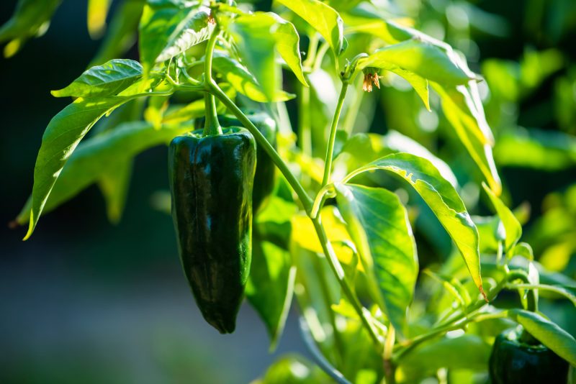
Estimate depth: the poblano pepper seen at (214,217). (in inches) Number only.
20.0
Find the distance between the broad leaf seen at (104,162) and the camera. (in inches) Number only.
24.9
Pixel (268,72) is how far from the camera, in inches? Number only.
15.9
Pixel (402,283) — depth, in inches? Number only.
18.8
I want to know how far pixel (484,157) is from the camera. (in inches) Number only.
21.5
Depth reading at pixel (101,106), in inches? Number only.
19.1
